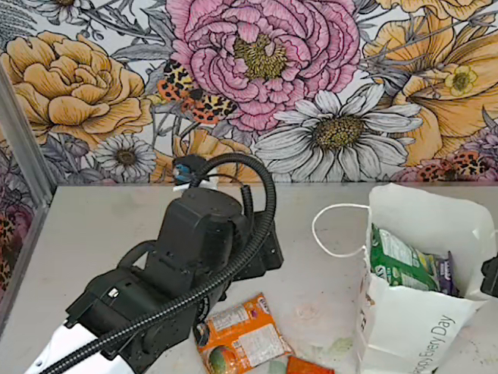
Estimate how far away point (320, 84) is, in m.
1.076
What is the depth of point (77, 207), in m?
1.202
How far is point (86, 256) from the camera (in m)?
1.111
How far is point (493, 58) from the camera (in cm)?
104.4
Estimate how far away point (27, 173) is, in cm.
118.6
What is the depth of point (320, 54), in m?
1.027
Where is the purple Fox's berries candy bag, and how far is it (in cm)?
(449, 286), 91.5 cm
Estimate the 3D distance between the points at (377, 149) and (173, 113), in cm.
42.0
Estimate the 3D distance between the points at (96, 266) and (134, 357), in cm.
68.6
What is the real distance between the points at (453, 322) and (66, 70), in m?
0.805
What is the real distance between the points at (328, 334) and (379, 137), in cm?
42.5
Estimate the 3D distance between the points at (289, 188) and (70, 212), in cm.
46.2
